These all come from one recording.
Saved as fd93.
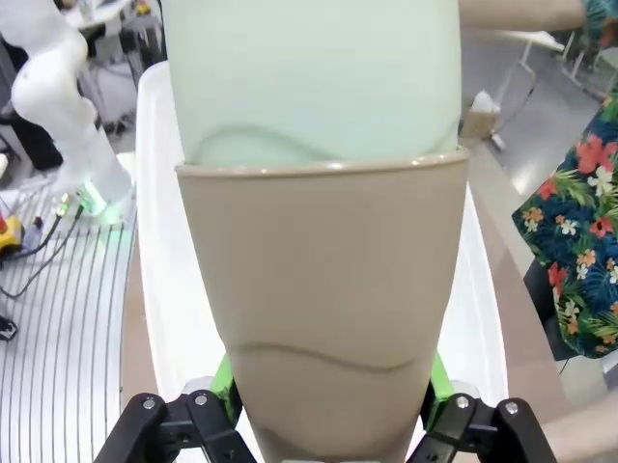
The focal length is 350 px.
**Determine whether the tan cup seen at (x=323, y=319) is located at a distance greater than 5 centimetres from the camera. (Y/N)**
Y

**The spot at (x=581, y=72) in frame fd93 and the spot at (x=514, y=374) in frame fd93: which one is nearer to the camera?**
the spot at (x=514, y=374) in frame fd93

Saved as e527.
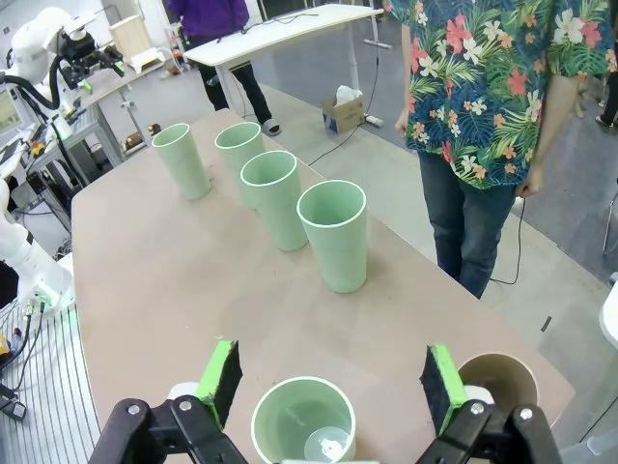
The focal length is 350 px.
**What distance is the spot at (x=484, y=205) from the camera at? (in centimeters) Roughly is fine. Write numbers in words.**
seventy-eight centimetres

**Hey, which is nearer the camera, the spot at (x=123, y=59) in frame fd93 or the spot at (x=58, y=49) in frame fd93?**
the spot at (x=58, y=49) in frame fd93

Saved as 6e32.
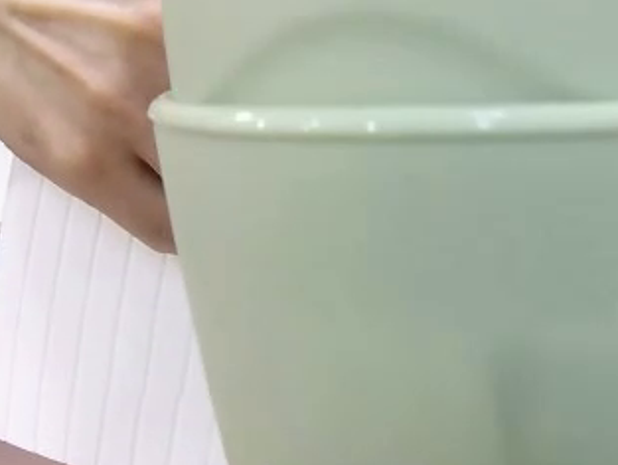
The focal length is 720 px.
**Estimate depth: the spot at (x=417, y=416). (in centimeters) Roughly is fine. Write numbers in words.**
seven centimetres

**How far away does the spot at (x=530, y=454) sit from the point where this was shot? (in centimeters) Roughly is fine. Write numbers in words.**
seven centimetres

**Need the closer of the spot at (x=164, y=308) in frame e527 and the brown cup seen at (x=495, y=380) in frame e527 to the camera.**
the brown cup seen at (x=495, y=380) in frame e527

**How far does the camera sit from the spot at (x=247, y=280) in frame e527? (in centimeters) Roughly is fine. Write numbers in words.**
fifty-eight centimetres

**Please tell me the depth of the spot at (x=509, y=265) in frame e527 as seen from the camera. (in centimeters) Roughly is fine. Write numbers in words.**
one hundred forty-nine centimetres

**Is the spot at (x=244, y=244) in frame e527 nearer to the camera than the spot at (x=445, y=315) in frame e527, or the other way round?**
the spot at (x=445, y=315) in frame e527

